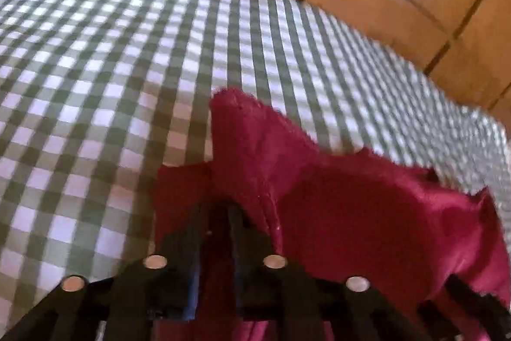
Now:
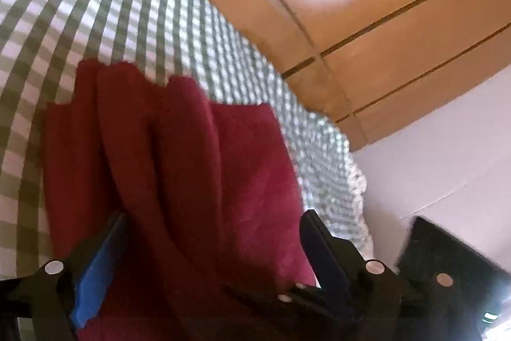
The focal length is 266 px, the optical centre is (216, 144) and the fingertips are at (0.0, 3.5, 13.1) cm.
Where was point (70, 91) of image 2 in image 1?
[182, 149]
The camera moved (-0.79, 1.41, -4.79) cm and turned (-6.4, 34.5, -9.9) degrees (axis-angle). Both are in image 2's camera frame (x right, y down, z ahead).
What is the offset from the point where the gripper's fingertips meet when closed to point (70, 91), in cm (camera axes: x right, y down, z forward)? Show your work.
Same point in image 1: (182, 149)
Lens distortion: too large to triangulate
Depth by eye ≈ 18.7 cm
Right of the camera ≈ -11.6 cm
Down from the camera ≈ -4.3 cm
Offset = (right, down, depth) - fingertips = (-11.6, -4.3, 18.7) - (0.0, 3.5, 13.1) = (-11.6, -7.8, 5.6) cm
Would the fingertips close on that exact spot? no
